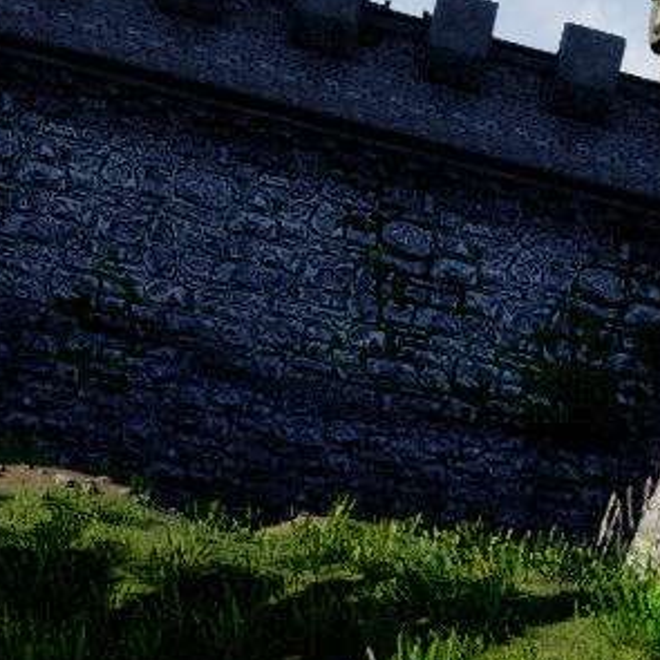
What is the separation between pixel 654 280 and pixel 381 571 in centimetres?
1160

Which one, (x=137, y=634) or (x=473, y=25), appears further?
(x=473, y=25)

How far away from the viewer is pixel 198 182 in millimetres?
18772

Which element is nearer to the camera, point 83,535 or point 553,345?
point 83,535

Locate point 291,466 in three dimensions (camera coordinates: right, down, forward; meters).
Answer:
(-0.86, 3.38, 17.61)

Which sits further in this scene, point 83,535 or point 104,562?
point 83,535

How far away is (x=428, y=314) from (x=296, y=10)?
23.7 ft

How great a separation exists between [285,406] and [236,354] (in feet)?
5.83

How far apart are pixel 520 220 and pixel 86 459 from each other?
11908 millimetres

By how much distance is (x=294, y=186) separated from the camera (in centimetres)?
1845

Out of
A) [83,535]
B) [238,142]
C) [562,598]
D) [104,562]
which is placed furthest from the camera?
[238,142]

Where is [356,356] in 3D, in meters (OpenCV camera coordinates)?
(0.75, 0.75, 18.26)

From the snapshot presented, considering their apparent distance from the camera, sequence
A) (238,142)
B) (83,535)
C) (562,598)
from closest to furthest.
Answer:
(562,598)
(83,535)
(238,142)

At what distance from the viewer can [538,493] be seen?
17183mm

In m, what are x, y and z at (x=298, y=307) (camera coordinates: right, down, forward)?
(-0.65, -0.45, 18.47)

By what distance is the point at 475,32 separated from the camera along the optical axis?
16.9 metres

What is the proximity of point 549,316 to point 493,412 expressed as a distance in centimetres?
281

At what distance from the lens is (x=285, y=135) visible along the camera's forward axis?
18112 millimetres

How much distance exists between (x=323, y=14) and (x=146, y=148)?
5.20m

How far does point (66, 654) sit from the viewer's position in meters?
7.39

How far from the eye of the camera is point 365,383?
18.2 metres

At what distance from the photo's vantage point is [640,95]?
55.0 feet

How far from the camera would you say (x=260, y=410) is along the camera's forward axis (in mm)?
18013
